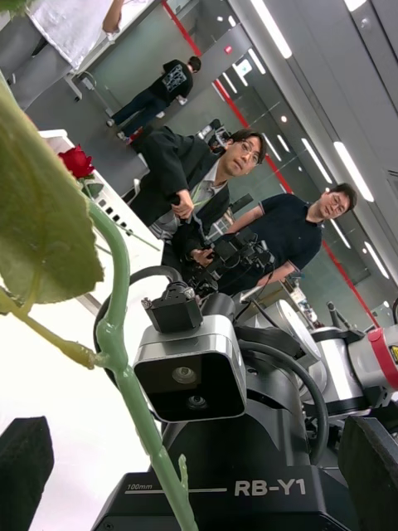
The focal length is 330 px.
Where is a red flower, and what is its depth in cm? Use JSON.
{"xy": [76, 161], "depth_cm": 70.9}
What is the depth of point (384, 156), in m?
4.24
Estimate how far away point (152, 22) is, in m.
4.93
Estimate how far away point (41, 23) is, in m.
1.85
